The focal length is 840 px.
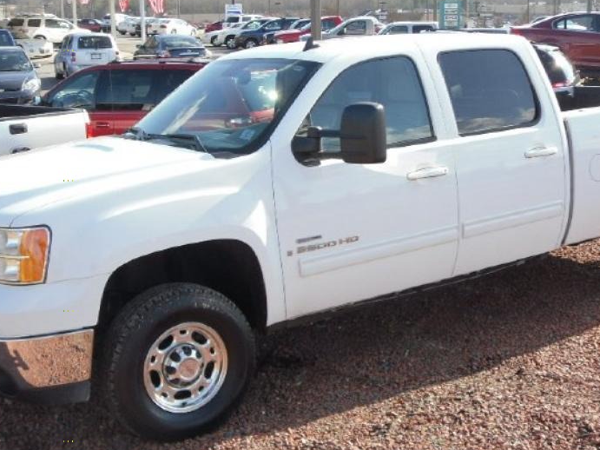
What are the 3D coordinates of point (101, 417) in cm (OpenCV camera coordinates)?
(-102, 99, 439)

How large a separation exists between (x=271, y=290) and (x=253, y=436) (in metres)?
0.71

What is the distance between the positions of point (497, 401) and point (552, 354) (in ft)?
2.62

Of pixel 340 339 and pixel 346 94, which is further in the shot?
pixel 340 339

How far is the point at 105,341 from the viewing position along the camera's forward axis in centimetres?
385

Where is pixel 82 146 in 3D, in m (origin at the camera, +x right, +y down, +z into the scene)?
(-1.22, -0.44, 4.75)

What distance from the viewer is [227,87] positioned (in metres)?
4.82

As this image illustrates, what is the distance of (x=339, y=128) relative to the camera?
14.5ft

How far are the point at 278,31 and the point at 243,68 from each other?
1496 inches

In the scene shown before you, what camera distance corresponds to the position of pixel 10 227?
3.66m

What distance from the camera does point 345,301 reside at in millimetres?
4483

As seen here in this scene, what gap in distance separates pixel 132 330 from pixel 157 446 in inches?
24.6

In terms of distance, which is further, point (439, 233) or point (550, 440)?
point (439, 233)

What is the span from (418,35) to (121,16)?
67.0m

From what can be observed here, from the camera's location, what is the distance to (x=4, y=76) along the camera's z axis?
18.5 metres

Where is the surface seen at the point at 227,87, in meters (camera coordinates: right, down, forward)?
(-0.42, -0.79, 4.82)

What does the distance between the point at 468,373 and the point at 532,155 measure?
1379 mm

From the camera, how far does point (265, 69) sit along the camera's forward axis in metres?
4.74

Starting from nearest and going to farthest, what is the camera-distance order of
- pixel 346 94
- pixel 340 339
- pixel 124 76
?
pixel 346 94 → pixel 340 339 → pixel 124 76

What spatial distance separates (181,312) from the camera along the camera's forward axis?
12.8 feet

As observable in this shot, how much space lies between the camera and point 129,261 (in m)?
3.80

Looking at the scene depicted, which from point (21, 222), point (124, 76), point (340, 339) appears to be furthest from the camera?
point (124, 76)
